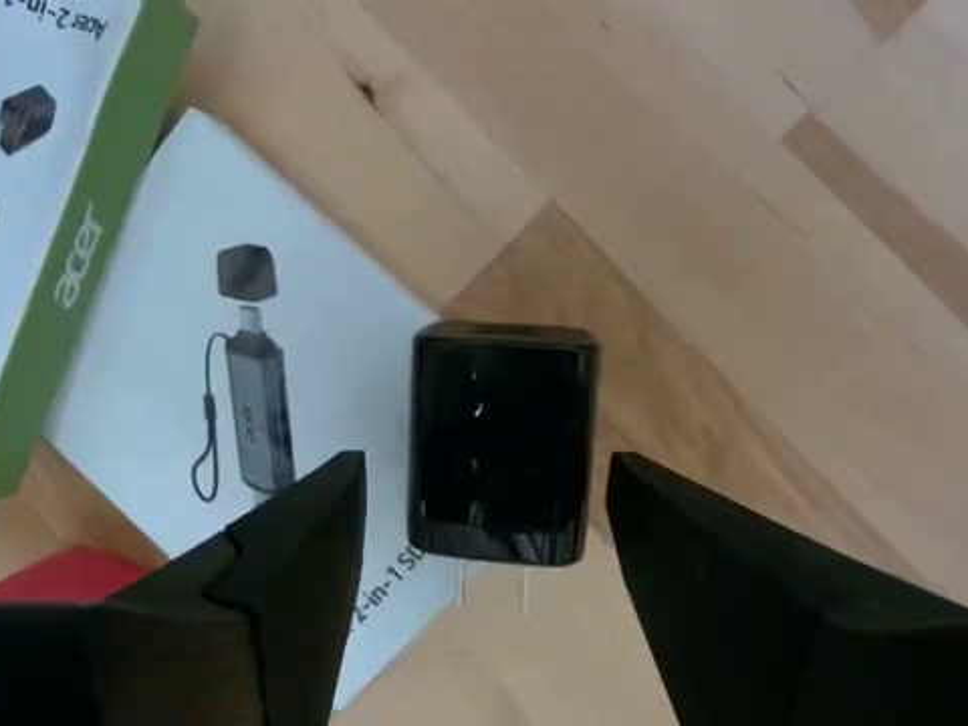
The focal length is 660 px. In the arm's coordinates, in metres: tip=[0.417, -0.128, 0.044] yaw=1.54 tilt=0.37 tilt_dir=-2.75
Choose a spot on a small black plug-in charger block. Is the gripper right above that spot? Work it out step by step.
Small black plug-in charger block: pixel (505, 446)
Going straight down, the gripper lands at: (492, 482)
Gap right in the picture ≈ 0.002 m
Gap up in the picture ≈ 0.007 m
Picture right, in the arm's axes = (cos(yaw), sin(yaw)) = (cos(1.54), sin(1.54)) = (0.031, 1.000)
Picture up, in the arm's axes = (-sin(yaw), cos(yaw)) = (-1.000, 0.031)
Move = gap right × picture right + gap up × picture up = 0.002 × (0.031, 1.000) + 0.007 × (-1.000, 0.031) = (-0.007, 0.002) m
Goal = tip + move = (0.417, -0.128) + (-0.007, 0.002) = (0.410, -0.126) m
Length of the move = √((-0.007)² + 0.002²) = 0.007 m
Lined up (within 0.02 m)? 0.007 < 0.02, so yes
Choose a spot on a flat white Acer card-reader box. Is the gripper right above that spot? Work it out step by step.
Flat white Acer card-reader box: pixel (255, 384)
Going straight down, the gripper lands at: (492, 482)
Gap right in the picture ≈ -0.054 m
Gap up in the picture ≈ 0.015 m
Picture right, in the arm's axes = (cos(yaw), sin(yaw)) = (cos(1.54), sin(1.54)) = (0.031, 1.000)
Picture up, in the arm's axes = (-sin(yaw), cos(yaw)) = (-1.000, 0.031)
Move = gap right × picture right + gap up × picture up = -0.054 × (0.031, 1.000) + 0.015 × (-1.000, 0.031) = (-0.017, -0.054) m
Goal = tip + move = (0.417, -0.128) + (-0.017, -0.054) = (0.400, -0.182) m
Length of the move = √((-0.017)² + (-0.054)²) = 0.057 m
Lined up (within 0.02 m)? 0.057 ≥ 0.02, so no
